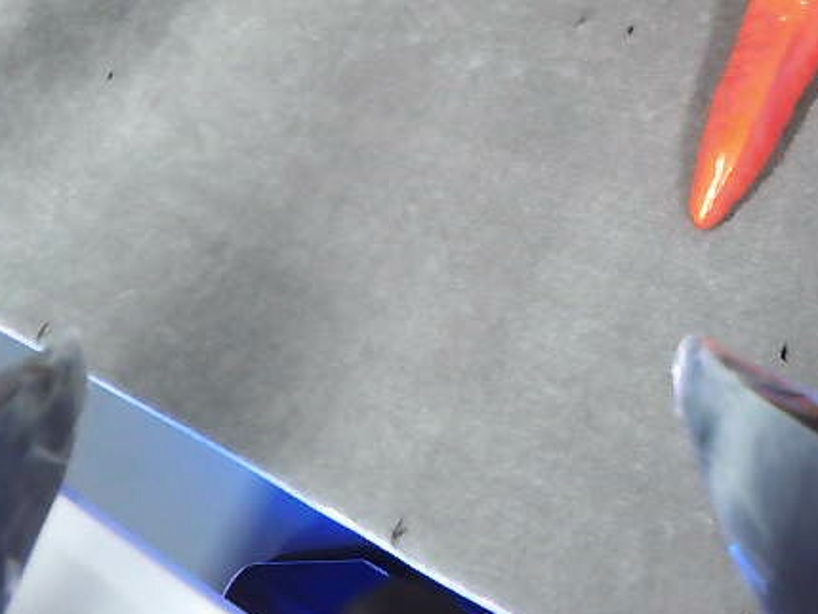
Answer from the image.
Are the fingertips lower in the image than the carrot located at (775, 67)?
Yes.
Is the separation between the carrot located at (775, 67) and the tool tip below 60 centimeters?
Yes.
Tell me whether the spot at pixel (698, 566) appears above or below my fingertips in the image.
Below.
